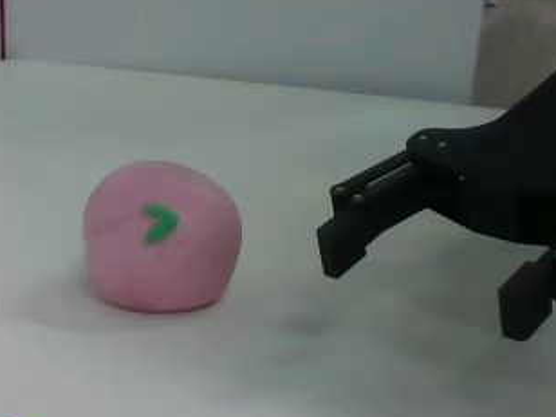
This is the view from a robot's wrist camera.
Input: Depth reading at pixel (105, 320)? Tell me briefly.
Output: The distance between the lens and pixel (105, 320) is 15.8 inches.
Input: depth from camera for pixel (324, 161)
Answer in a sentence.
Output: As far as I can tell, pixel (324, 161) is 24.6 inches from the camera.
Input: Of pixel (22, 179) and pixel (213, 31), which sits deeper in the scene? Answer in a sentence.
Output: As for pixel (22, 179) and pixel (213, 31), the farther away is pixel (213, 31).
Input: Is it more than 73 inches from the camera to pixel (419, 98)?
Output: no
Input: How far off is pixel (203, 228) from whoever took this picture? Tell me briefly.
Output: In camera coordinates, pixel (203, 228) has a depth of 16.0 inches.
Input: At what distance from the camera does pixel (78, 33) appear? Tell me briefly.
Output: The distance from the camera to pixel (78, 33) is 33.6 inches.
Input: I'm wondering how far pixel (105, 320) is from pixel (203, 228). Tell me briefly.
Output: Pixel (203, 228) and pixel (105, 320) sit about 1.9 inches from each other.
